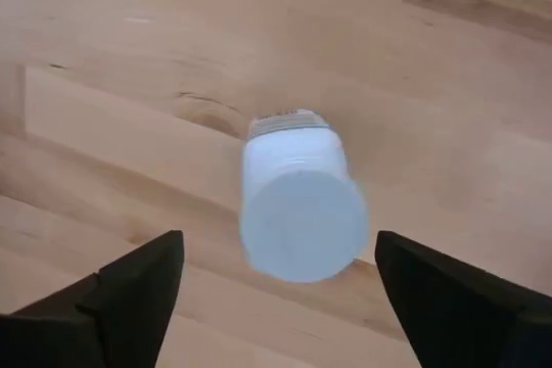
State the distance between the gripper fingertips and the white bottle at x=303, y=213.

15 mm

